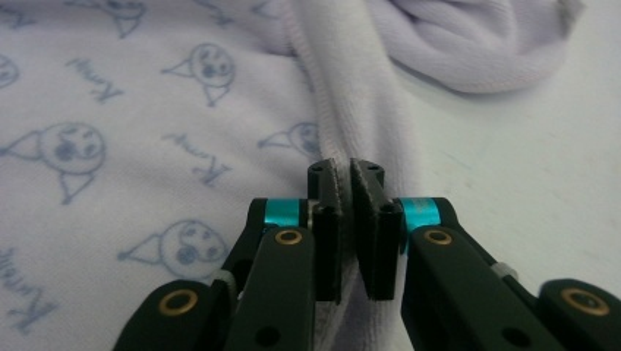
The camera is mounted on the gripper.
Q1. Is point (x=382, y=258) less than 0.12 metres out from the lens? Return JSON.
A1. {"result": true}

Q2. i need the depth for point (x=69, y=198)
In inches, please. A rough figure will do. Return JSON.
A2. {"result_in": 4}

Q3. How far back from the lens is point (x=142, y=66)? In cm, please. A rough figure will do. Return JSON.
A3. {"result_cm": 13}

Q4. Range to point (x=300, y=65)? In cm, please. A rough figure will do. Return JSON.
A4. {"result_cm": 12}

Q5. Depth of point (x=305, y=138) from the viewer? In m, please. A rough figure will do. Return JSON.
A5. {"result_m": 0.10}

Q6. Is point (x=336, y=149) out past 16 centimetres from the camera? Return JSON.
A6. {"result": false}

